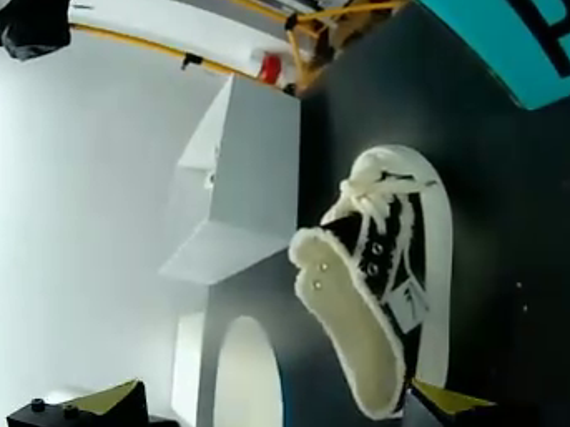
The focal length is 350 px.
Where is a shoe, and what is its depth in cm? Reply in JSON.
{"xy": [389, 284], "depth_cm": 25.1}
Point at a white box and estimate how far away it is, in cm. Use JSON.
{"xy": [226, 178], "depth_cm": 49.1}
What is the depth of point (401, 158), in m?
0.30
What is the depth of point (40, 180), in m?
1.39
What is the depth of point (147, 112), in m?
1.71
